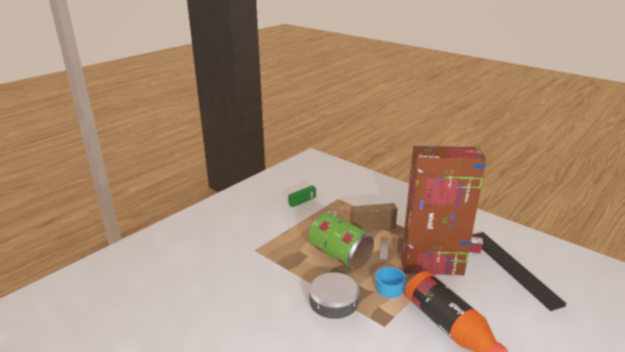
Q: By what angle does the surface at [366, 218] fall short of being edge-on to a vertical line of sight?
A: 0 degrees.
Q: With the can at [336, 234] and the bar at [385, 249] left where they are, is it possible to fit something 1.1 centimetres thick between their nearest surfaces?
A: Yes.
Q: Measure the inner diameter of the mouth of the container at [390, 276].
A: 4.7 centimetres.
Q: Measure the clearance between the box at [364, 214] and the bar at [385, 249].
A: 3.5 centimetres.
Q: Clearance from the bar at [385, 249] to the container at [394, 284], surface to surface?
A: 5.1 centimetres.
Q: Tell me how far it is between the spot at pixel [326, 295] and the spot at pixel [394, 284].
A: 14.2 centimetres.
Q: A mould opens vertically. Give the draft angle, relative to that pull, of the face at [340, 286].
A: 90 degrees.
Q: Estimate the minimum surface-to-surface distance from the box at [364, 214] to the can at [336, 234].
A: 4.0 centimetres.
